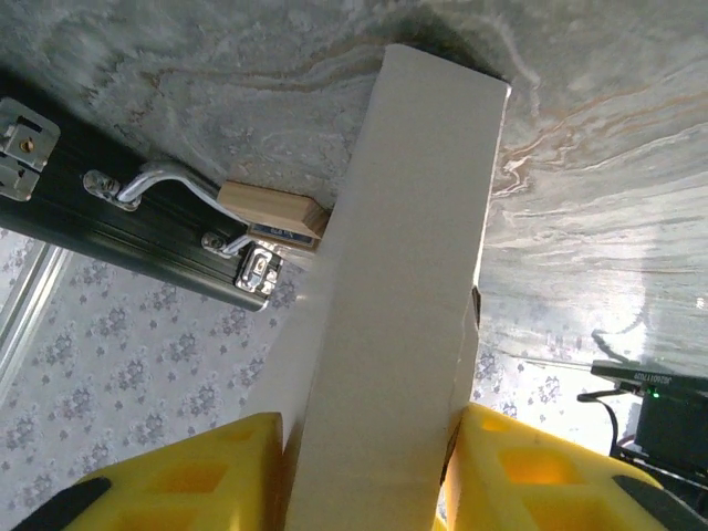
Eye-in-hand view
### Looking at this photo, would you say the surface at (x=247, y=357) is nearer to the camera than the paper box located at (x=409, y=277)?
no

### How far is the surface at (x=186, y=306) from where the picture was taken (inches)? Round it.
27 inches

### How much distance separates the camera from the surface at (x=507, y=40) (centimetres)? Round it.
8 centimetres

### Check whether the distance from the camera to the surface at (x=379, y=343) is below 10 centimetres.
yes

